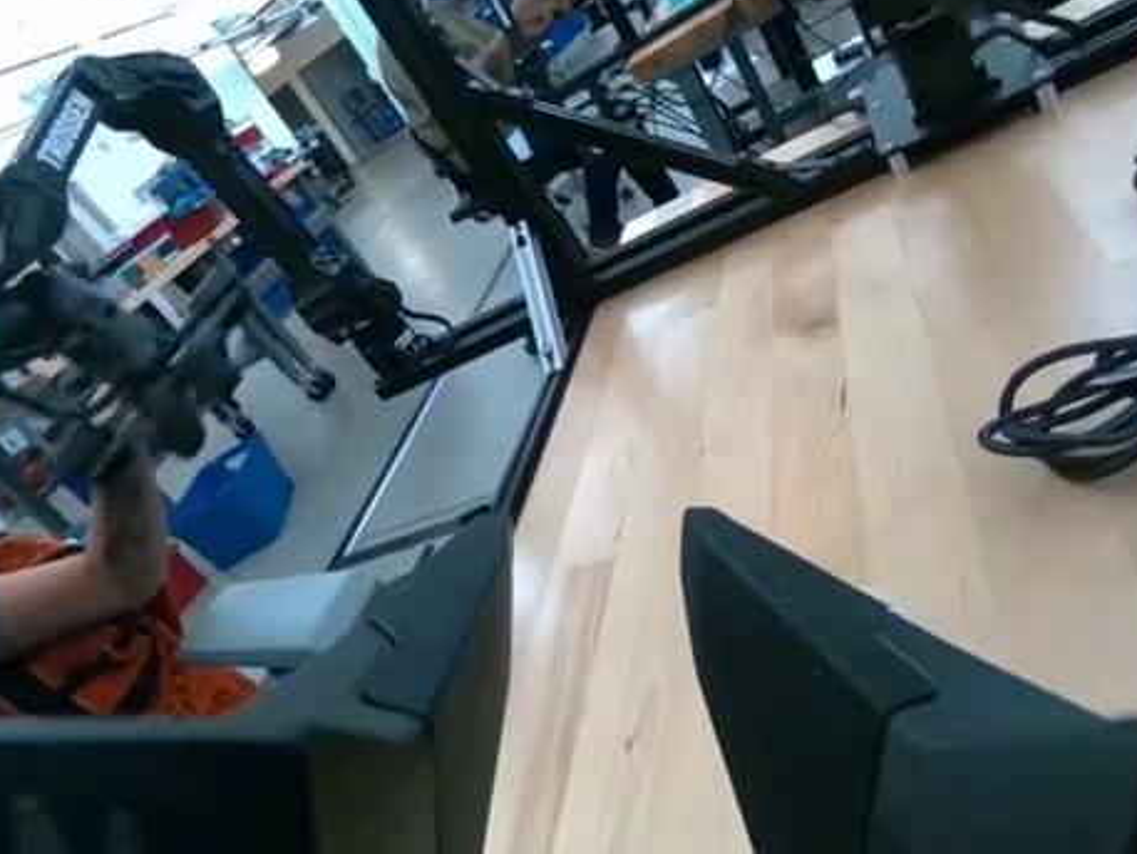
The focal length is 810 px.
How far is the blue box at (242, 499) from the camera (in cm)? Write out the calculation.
True size ≈ 46.1 cm
Endpoints: (188, 539), (283, 471)
Size in pixels = √((283 − 188)² + (539 − 471)²) = 117 px
Distance = focal length × true size / size in pixels = 810 × 46.1 / 117 = 319.2 cm
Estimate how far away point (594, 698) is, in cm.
38.9
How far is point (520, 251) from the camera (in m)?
0.77
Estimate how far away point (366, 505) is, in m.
2.94
